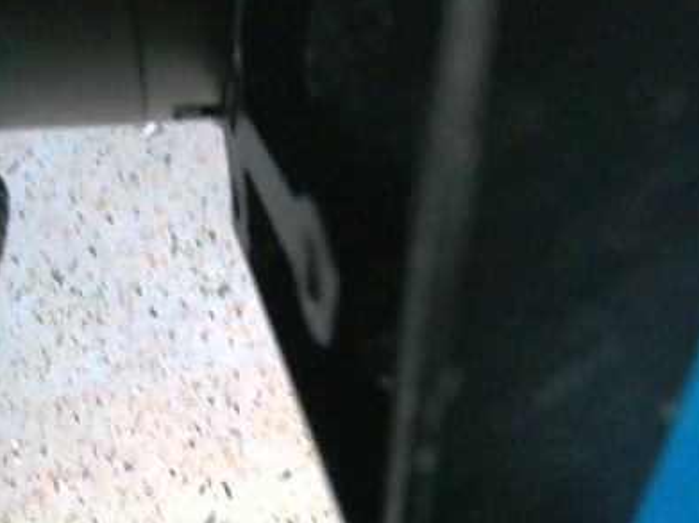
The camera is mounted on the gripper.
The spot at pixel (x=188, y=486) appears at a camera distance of 166 mm.
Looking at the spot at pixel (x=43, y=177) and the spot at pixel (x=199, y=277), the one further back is the spot at pixel (x=43, y=177).
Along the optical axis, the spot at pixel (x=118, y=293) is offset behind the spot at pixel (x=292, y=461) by 40 mm.
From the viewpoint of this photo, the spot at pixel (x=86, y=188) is 198 mm away.
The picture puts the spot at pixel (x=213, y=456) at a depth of 161 mm.
